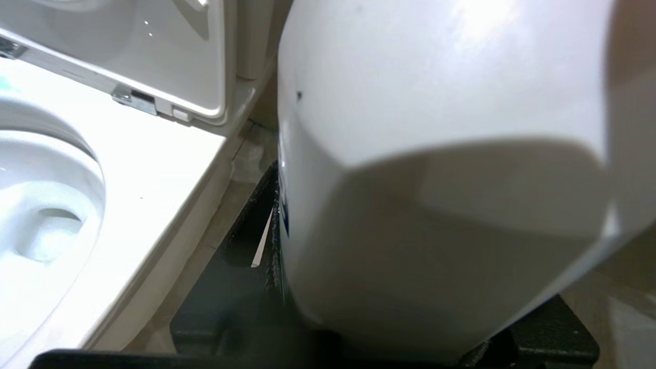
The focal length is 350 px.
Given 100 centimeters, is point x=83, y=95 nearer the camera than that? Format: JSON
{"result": true}
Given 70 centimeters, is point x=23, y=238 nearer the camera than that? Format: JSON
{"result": true}
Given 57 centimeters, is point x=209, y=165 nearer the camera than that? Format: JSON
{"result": true}
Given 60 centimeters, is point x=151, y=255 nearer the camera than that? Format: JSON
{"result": true}
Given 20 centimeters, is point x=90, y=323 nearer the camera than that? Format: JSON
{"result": false}
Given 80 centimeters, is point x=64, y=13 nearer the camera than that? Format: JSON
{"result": true}
